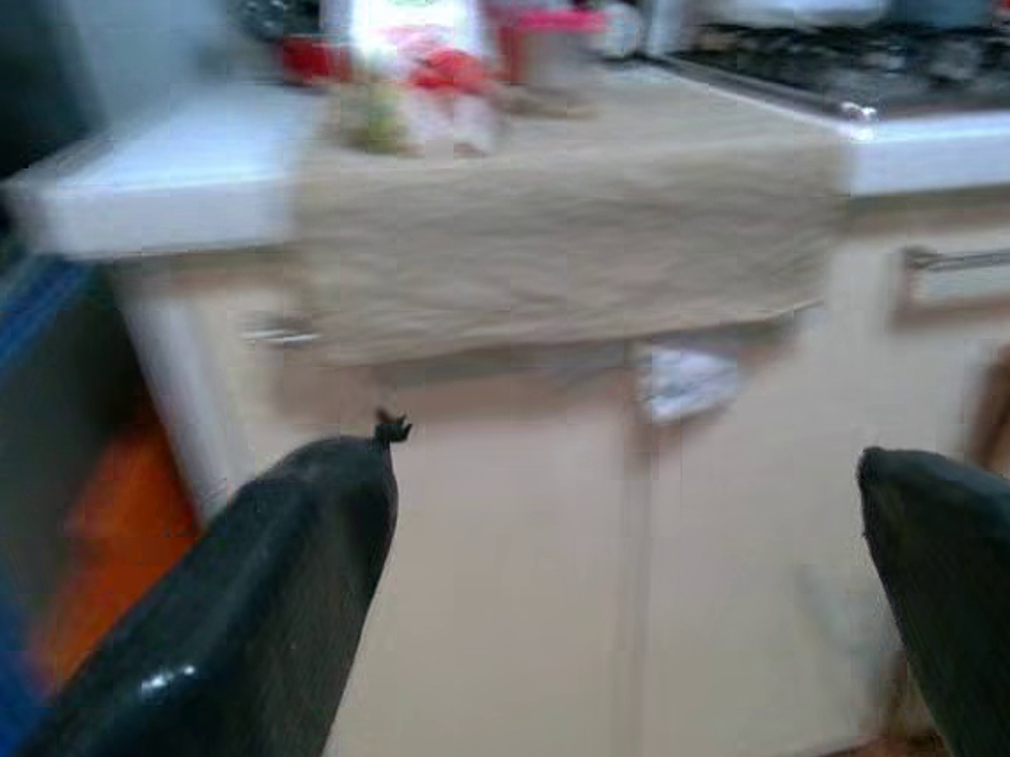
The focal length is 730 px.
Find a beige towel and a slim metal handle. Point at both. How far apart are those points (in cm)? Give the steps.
Beige towel: pixel (683, 210), depth: about 42.6 cm
Slim metal handle: pixel (918, 257), depth: about 51.2 cm
Difference in the image plane: about 18.1 cm
Depth difference = 51.2 - 42.6 = 8.6 cm
Distance = sqrt(difference in the image plane^2 + depth difference^2) = sqrt(18.1^2 + 8.6^2) = 20.0 cm
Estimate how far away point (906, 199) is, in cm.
48.4
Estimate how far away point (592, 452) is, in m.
0.532
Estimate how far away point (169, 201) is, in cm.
36.7
